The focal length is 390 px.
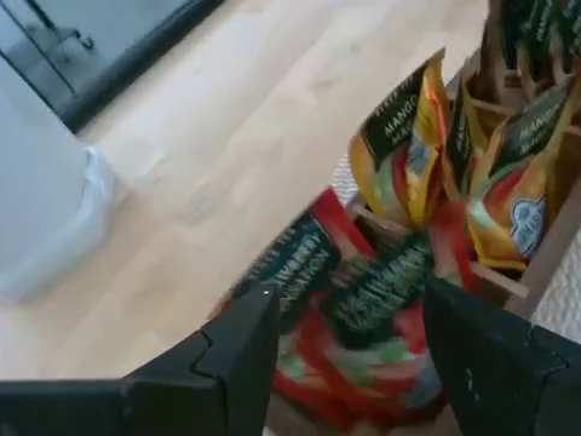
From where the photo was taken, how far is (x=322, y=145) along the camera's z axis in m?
0.276

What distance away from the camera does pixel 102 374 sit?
8.34 inches

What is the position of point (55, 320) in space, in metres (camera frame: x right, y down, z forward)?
(-0.142, 0.062, 0.243)

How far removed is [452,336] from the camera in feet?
0.278

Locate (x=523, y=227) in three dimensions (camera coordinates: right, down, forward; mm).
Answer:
(88, 3, 143)

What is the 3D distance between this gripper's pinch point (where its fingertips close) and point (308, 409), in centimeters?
5.9

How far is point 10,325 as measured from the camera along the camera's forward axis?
25.0 centimetres

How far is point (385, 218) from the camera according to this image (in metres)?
0.157

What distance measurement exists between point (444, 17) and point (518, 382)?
0.354m

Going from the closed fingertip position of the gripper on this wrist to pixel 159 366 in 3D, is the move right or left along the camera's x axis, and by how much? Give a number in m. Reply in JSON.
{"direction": "left", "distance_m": 0.037}

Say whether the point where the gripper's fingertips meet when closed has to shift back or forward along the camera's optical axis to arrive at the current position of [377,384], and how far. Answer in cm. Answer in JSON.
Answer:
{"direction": "forward", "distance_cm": 2.7}

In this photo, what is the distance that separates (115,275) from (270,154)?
0.131 m

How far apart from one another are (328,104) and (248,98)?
0.242 ft

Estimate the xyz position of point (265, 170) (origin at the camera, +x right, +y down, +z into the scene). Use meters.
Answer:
(-0.017, -0.033, 0.276)

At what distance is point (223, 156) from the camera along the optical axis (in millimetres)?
297

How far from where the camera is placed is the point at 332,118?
29.2 centimetres

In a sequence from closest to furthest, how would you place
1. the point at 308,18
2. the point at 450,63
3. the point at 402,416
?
the point at 402,416 < the point at 450,63 < the point at 308,18

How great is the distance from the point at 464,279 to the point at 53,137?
0.249 m

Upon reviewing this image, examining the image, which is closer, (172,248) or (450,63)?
(172,248)

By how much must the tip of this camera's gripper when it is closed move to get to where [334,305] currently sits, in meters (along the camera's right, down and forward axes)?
(0.000, 0.011, 0.031)

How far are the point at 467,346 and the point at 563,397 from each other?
26mm

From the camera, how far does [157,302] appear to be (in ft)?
0.760

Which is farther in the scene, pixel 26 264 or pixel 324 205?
pixel 26 264

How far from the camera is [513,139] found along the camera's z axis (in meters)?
0.149

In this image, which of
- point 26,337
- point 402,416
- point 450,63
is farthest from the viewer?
point 450,63

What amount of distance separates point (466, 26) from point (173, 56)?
28.7 centimetres

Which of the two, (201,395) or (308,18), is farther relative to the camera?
(308,18)
